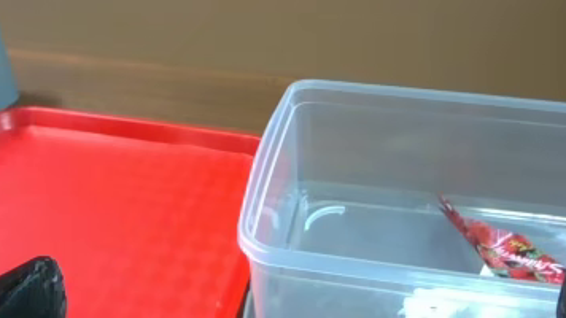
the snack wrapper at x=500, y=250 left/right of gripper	right
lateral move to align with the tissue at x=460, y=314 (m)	right 0.08
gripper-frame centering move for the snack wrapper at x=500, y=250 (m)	right 0.12, down 0.15
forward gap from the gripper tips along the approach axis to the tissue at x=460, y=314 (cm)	14
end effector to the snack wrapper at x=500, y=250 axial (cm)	18
